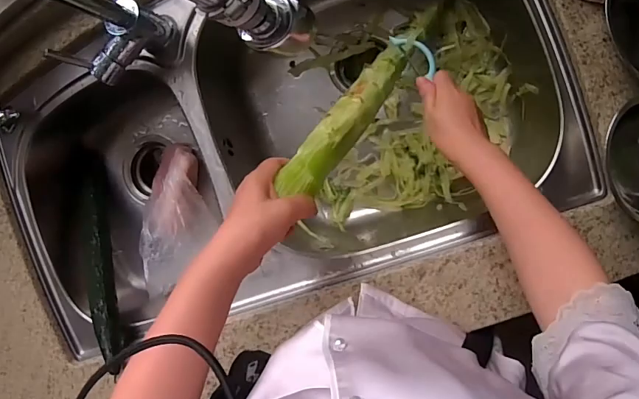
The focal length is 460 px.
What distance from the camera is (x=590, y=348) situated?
26.1cm

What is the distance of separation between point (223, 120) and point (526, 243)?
479 millimetres

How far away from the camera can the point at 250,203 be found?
0.404m

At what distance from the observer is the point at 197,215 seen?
0.654m

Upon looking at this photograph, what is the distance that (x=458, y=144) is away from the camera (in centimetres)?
46.0

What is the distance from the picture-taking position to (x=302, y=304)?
0.532 metres

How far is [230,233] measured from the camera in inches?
15.13

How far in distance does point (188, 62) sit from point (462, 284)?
1.414ft

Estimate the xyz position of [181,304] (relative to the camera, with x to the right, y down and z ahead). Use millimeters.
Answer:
(-119, 87, 369)

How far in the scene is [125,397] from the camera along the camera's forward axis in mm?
333

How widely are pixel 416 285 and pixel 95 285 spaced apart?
449mm

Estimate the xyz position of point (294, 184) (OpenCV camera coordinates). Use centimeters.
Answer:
(-2.4, -1.5, 44.2)

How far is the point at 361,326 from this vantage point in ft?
1.176

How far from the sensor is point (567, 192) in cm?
55.6

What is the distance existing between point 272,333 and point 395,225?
10.58 inches

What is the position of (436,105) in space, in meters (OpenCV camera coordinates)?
(0.129, -0.108, 0.492)

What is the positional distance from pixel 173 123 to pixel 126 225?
0.191 m
